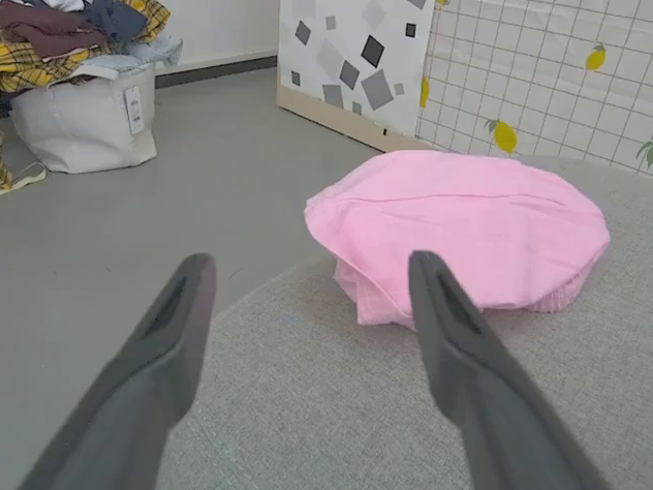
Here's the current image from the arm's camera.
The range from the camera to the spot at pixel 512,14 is 1.031 metres.
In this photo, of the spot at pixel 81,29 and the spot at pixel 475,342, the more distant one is the spot at pixel 81,29.
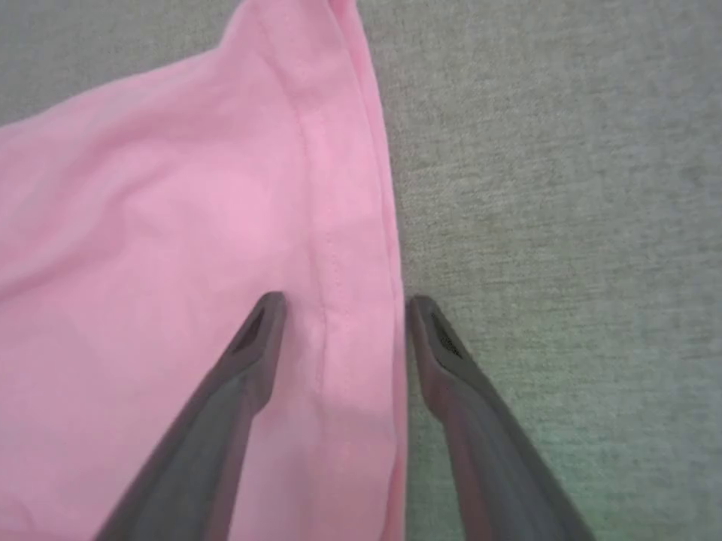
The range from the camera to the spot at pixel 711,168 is 0.090 metres.
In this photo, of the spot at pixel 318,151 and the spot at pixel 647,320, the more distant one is the spot at pixel 318,151.
